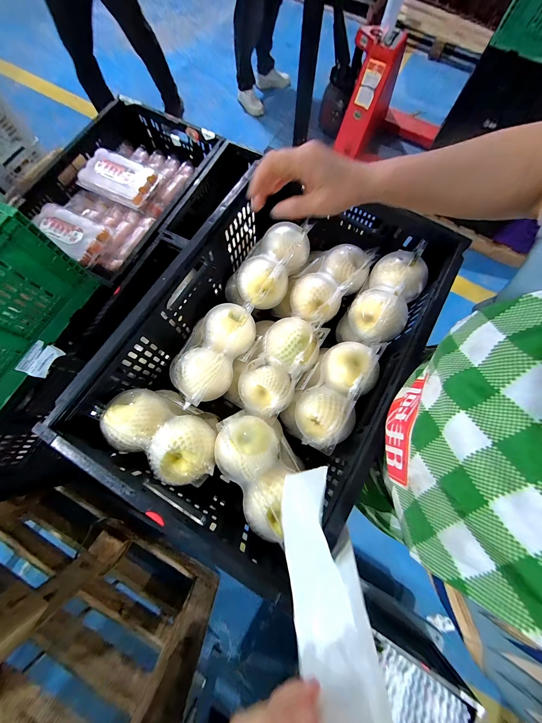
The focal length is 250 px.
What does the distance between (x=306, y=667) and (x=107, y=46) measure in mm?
2621

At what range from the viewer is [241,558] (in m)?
0.307

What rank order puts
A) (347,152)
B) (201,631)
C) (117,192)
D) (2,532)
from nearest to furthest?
1. (117,192)
2. (201,631)
3. (2,532)
4. (347,152)

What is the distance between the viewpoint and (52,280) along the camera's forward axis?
521 mm

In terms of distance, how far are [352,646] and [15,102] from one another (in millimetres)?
2691

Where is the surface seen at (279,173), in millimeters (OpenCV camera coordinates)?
(10, -204, 269)

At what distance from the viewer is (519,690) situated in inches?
6.15

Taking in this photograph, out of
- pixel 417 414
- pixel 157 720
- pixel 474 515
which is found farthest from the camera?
pixel 157 720

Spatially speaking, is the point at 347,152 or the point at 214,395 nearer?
the point at 214,395

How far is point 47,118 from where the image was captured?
157.6cm

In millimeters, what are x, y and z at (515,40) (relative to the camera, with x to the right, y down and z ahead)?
(853, -1121, 865)

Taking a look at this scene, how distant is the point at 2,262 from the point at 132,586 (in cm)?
125.5

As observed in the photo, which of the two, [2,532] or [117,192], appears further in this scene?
[2,532]

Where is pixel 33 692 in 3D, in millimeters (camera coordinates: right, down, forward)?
(-565, 787, 589)

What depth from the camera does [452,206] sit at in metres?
0.299

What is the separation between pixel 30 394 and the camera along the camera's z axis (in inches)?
24.39

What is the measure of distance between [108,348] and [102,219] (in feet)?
2.162

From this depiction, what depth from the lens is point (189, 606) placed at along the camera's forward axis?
2.841 ft

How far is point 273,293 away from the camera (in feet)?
1.520

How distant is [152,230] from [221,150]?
323 millimetres

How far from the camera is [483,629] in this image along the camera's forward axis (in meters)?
0.177

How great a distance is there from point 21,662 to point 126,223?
1202 mm

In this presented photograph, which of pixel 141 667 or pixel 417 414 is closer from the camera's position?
pixel 417 414
